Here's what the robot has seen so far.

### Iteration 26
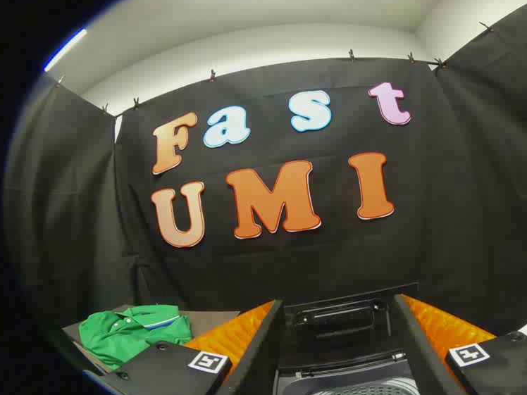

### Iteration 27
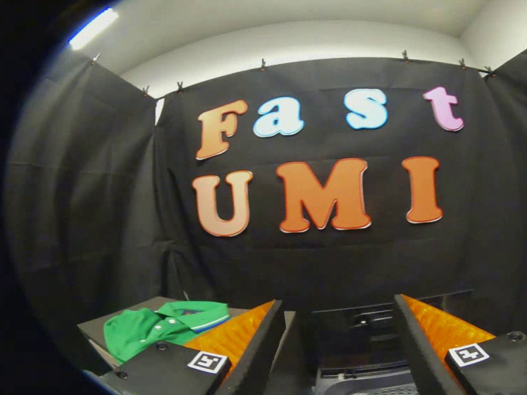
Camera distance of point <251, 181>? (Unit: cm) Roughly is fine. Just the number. 103
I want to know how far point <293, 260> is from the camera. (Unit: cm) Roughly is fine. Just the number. 95
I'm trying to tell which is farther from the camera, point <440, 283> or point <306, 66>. point <306, 66>
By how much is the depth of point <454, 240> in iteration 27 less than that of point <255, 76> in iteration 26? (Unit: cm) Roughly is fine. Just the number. 39
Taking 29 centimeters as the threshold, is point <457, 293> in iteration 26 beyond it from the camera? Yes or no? Yes.
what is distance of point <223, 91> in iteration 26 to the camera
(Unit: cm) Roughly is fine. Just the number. 113
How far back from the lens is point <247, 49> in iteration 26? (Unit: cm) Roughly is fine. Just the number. 121
